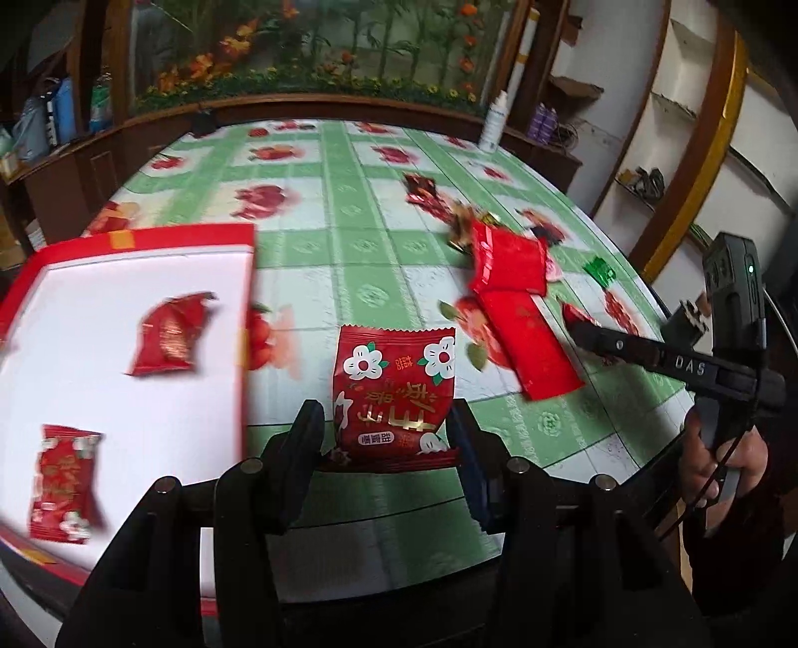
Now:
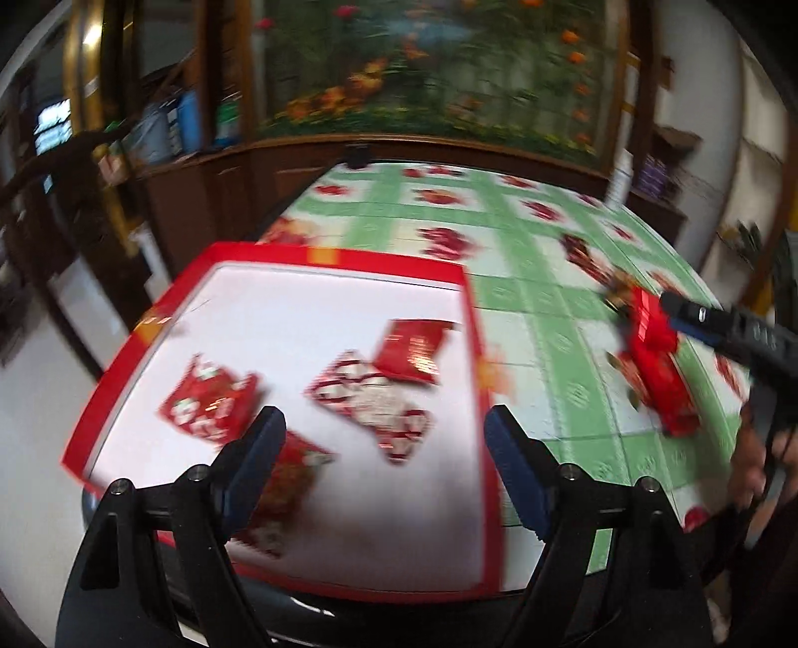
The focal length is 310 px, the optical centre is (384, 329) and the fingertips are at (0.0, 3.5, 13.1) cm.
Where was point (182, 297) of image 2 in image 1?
[15, 310]
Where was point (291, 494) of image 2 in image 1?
[73, 483]
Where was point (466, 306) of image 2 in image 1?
[250, 269]
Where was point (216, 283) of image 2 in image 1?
[42, 289]
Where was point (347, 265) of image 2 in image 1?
[142, 246]
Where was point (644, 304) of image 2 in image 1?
[487, 240]
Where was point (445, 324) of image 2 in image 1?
[205, 296]
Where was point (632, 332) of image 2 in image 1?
[475, 274]
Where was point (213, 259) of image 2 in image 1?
[40, 264]
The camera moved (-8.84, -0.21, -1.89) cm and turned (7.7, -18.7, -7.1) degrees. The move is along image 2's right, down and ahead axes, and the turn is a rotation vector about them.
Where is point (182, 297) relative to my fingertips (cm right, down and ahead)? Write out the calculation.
Same point in image 1: (15, 310)
Lens distortion: too large to triangulate
Estimated depth ~ 22.9 cm
Right of the camera ~ -17.7 cm
Down from the camera ~ -2.8 cm
From the fingertips = (right, down, depth) - fingertips = (-17.7, -2.8, 22.9) - (0.0, 3.5, 13.1) = (-17.7, -6.3, 9.8) cm
Between the fingers? no
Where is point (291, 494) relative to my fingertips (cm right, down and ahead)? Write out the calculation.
Same point in image 1: (73, 483)
Lens distortion: too large to triangulate
Estimated depth ~ 13.3 cm
Right of the camera ~ -4.6 cm
Down from the camera ~ 8.2 cm
From the fingertips = (right, down, depth) - fingertips = (-4.6, 8.2, 13.3) - (0.0, 3.5, 13.1) = (-4.6, 4.7, 0.2) cm
Between the fingers? no
